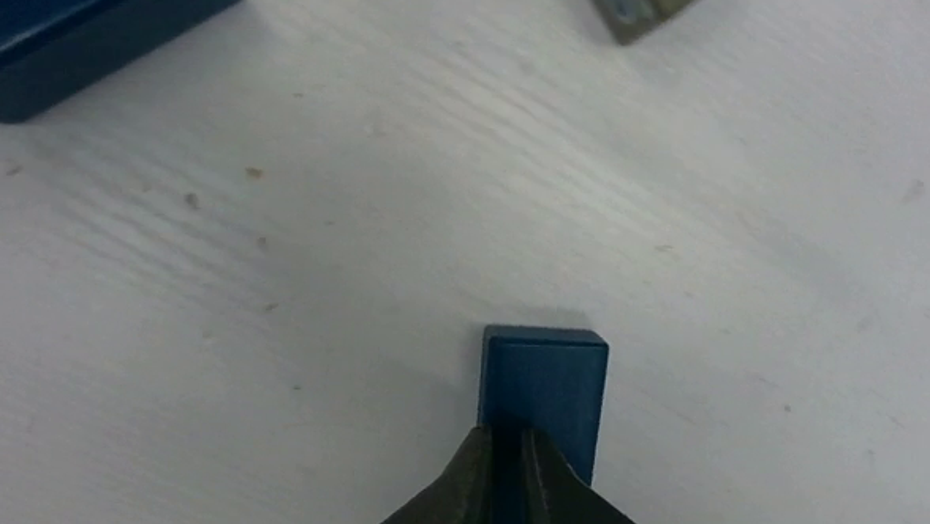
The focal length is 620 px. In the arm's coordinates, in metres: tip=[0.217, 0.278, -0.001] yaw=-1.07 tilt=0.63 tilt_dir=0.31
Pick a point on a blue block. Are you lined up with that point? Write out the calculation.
Blue block: pixel (543, 374)
Going straight down, the gripper lands at: (511, 426)
Gap right in the image: about 0.008 m
Gap up in the image: about 0.013 m
Image right, in the arm's axes = (cos(yaw), sin(yaw)) = (cos(-1.07), sin(-1.07)) = (0.480, -0.877)
Image up, in the arm's axes = (-sin(yaw), cos(yaw)) = (0.877, 0.480)
Move = gap right * image right + gap up * image up = 0.008 * (0.480, -0.877) + 0.013 * (0.877, 0.480) = (0.015, -0.001) m
New position = tip + move = (0.217, 0.278) + (0.015, -0.001) = (0.232, 0.277) m
Distance to move = sqrt(0.015^2 + (-0.001)^2) = 0.015 m
Lined up (within 0.02 m)? 0.015 < 0.02, so yes
